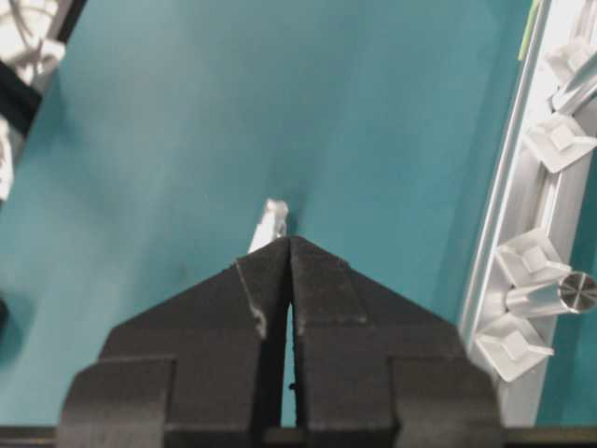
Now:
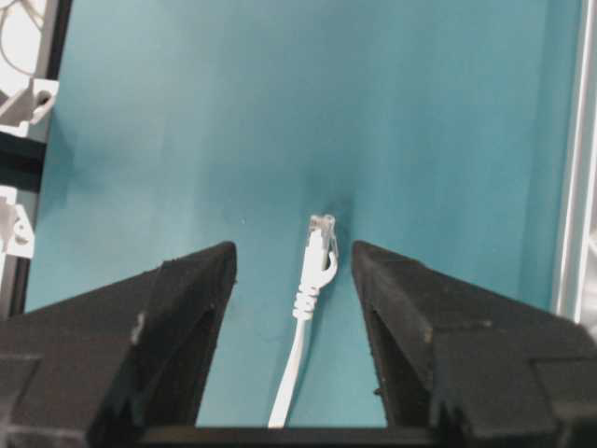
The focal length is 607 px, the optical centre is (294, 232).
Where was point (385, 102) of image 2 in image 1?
[348, 119]
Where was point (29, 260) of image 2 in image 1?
[0, 198]
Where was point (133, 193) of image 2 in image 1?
[113, 154]
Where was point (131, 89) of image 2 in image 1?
[131, 66]
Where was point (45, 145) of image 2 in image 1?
[41, 97]
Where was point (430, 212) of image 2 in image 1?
[370, 216]
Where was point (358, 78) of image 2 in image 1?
[329, 96]
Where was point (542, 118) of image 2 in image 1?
[474, 156]
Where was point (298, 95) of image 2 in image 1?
[275, 100]
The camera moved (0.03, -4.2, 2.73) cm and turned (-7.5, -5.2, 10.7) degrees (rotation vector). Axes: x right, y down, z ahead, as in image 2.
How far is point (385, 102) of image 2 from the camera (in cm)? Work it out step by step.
In image 1: (348, 119)
Lens distortion: small
With the camera's turn undone = (348, 119) rotated by (7.5, 5.2, -10.7) degrees = (376, 19)
Disparity in y = 19 - 102 = -83 px
Pixels from centre = 19 - 232 = -213 px
Depth = (focal length · move down - pixels from centre · move ahead) / disparity = (607 · (-4.2) - (-213) · 2.73) / (-83) = (-2549.4 - (-581.49)) / (-83) = -1967.91 / (-83) = 23.7 cm
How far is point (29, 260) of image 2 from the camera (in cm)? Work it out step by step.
In image 1: (0, 198)
Lens distortion: small
With the camera's turn undone = (0, 198) rotated by (7.5, 5.2, -10.7) degrees = (54, 170)
Disparity in y = 170 - 260 = -90 px
Pixels from centre = 170 - 232 = -62 px
Depth = (focal length · move down - pixels from centre · move ahead) / disparity = (607 · (-4.2) - (-62) · 2.73) / (-90) = (-2549.4 - (-169.26)) / (-90) = -2380.14 / (-90) = 26.4 cm
